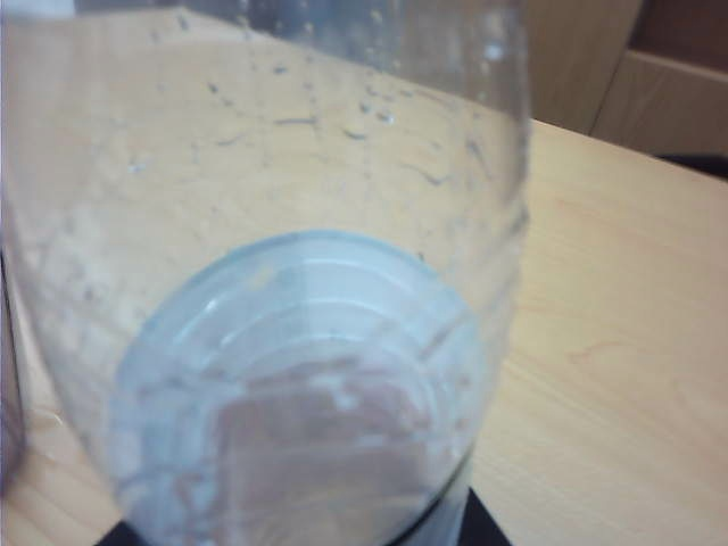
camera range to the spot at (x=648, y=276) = 393 mm
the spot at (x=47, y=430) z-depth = 200 mm
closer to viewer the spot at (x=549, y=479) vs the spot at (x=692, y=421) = the spot at (x=549, y=479)
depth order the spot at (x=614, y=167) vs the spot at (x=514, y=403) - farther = the spot at (x=614, y=167)
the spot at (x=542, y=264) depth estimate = 378 mm
